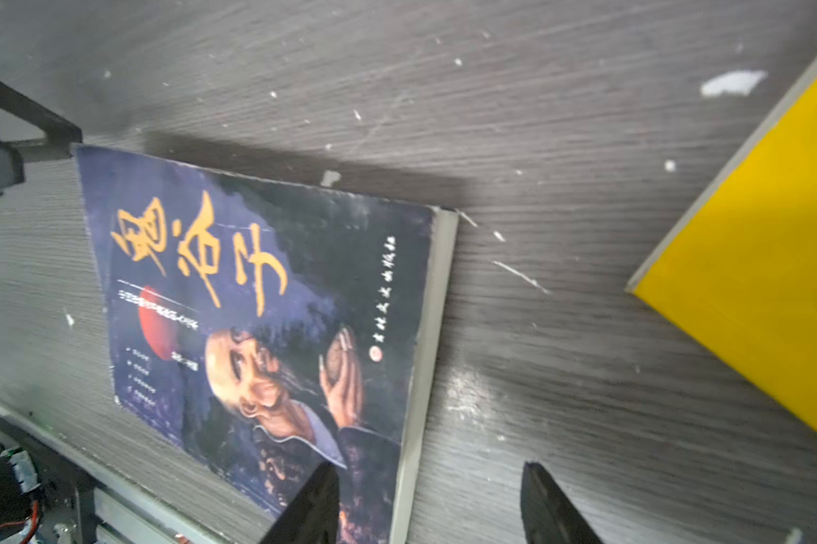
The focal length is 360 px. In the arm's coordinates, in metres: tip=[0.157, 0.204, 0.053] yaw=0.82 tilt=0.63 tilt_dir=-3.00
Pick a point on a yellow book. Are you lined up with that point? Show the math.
Yellow book: pixel (808, 270)
Spot straight below the gripper: (482, 415)
Offset right in the image ≈ 0.079 m
Offset up in the image ≈ 0.053 m
Image right, in the arm's axes = (cos(yaw), sin(yaw)) = (cos(0.82), sin(0.82)) = (0.682, 0.731)
Image up, in the arm's axes = (-sin(yaw), cos(yaw)) = (-0.731, 0.682)
Move = offset right × image right + offset up × image up = 0.079 × (0.682, 0.731) + 0.053 × (-0.731, 0.682) = (0.015, 0.094) m
New position = tip + move = (0.157, 0.204) + (0.015, 0.094) = (0.172, 0.298) m
Length of the move = √(0.015² + 0.094²) = 0.095 m
Lined up (within 0.02 m)? 0.095 ≥ 0.02, so no
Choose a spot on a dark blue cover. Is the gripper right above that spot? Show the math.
Dark blue cover: pixel (229, 357)
Spot straight below the gripper: (482, 415)
Offset right in the image ≈ -0.119 m
Offset up in the image ≈ 0.008 m
Image right, in the arm's axes = (cos(yaw), sin(yaw)) = (cos(0.82), sin(0.82)) = (0.682, 0.731)
Image up, in the arm's axes = (-sin(yaw), cos(yaw)) = (-0.731, 0.682)
Move = offset right × image right + offset up × image up = -0.119 × (0.682, 0.731) + 0.008 × (-0.731, 0.682) = (-0.087, -0.082) m
New position = tip + move = (0.157, 0.204) + (-0.087, -0.082) = (0.070, 0.122) m
Length of the move = √((-0.087)² + (-0.082)²) = 0.120 m
Lined up (within 0.02 m)? 0.120 ≥ 0.02, so no
